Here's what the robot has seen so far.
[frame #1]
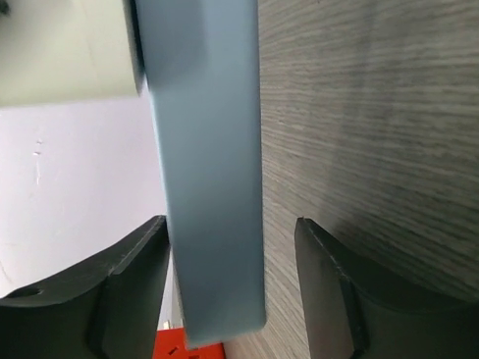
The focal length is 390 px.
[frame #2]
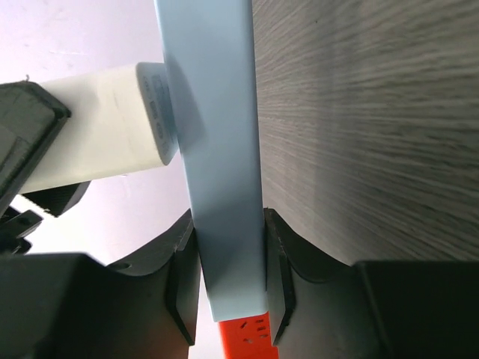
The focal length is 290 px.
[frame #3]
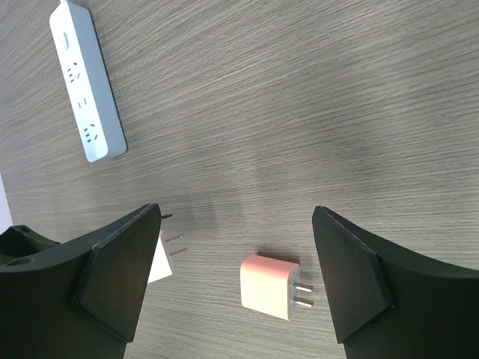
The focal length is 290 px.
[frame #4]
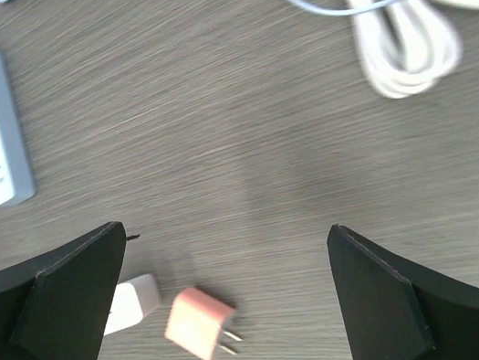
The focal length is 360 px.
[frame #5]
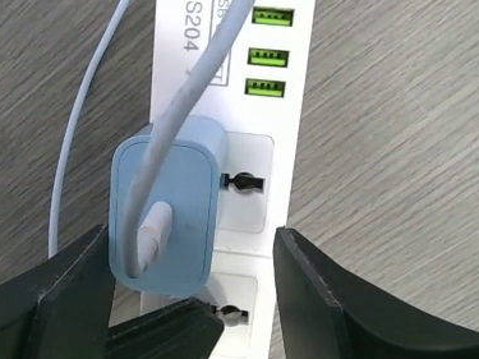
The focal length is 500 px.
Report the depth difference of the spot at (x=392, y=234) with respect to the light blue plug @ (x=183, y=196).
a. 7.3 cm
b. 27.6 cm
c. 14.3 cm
a.
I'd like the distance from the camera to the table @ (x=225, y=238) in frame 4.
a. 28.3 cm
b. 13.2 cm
a.
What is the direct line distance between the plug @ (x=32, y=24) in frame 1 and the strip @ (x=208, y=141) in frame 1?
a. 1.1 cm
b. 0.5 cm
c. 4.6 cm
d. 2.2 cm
c.
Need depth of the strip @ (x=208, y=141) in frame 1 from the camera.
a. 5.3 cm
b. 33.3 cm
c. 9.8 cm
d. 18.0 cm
c.
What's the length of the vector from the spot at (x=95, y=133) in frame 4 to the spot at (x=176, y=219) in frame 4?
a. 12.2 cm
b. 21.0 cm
a.
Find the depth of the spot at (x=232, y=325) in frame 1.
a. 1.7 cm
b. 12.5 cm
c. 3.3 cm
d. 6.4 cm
b.
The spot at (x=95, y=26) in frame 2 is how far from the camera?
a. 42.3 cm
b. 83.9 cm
a.
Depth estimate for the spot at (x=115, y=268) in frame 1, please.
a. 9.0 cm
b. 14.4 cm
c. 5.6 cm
a.
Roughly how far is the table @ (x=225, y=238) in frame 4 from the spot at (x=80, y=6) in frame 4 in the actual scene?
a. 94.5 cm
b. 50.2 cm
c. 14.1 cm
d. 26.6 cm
d.
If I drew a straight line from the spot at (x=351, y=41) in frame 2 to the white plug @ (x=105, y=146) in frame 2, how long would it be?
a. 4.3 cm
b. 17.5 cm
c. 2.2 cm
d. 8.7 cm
d.
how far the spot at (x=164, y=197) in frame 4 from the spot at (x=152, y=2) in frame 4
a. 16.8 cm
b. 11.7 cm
a.
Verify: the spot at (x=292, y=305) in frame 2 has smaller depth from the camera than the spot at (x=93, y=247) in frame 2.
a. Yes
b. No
a.
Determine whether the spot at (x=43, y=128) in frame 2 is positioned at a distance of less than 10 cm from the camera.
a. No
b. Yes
b.
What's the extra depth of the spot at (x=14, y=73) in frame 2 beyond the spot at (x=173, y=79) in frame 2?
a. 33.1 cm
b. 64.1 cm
a.
